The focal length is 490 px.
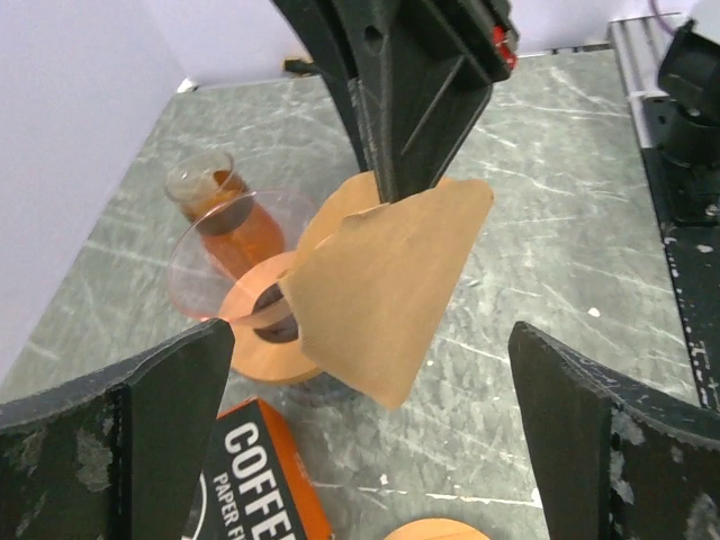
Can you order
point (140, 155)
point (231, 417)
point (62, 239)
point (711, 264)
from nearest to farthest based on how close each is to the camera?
point (231, 417)
point (711, 264)
point (62, 239)
point (140, 155)

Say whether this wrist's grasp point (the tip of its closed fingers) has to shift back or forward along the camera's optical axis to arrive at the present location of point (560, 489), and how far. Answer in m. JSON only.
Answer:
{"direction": "back", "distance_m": 0.046}

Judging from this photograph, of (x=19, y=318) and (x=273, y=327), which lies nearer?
(x=273, y=327)

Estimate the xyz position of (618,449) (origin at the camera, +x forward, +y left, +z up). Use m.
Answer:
(0.077, -0.043, -0.030)

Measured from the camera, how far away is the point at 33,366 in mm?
568

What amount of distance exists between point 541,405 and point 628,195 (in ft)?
1.578

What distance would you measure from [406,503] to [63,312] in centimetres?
47.4

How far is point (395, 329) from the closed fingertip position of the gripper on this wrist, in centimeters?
5.8

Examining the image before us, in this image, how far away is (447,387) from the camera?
1.430 feet

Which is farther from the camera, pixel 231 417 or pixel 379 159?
pixel 231 417

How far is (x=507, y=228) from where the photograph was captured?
1.713 feet

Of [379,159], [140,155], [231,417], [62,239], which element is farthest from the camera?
[140,155]

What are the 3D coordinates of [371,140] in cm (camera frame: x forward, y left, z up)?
(19.6, -0.5, 5.2)

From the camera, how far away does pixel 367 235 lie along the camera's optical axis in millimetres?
187

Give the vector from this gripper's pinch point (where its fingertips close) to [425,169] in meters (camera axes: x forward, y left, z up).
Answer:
(0.059, -0.026, 0.062)

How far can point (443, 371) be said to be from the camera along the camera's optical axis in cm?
44.5

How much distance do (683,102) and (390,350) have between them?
1.382 feet

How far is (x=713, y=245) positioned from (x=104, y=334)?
0.656 metres

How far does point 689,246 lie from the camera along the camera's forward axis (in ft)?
1.500

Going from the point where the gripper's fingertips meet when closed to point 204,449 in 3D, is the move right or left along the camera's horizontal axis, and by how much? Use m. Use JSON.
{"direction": "left", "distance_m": 0.044}

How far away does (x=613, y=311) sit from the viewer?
43.9 centimetres

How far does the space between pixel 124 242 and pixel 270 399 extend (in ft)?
1.086

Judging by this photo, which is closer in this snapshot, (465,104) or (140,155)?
(465,104)

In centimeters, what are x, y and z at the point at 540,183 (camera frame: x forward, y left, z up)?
(54.8, -20.8, 9.9)

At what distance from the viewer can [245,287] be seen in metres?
0.419

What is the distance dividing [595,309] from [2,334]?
0.640m

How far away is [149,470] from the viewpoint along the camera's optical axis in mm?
101
